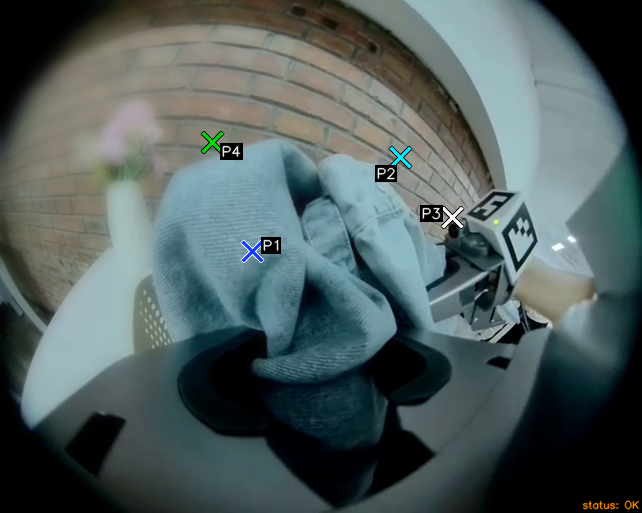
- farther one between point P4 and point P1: Point P4
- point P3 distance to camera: 63.0 cm
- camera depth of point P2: 36.9 cm
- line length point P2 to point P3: 54.1 cm
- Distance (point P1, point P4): 33.6 cm
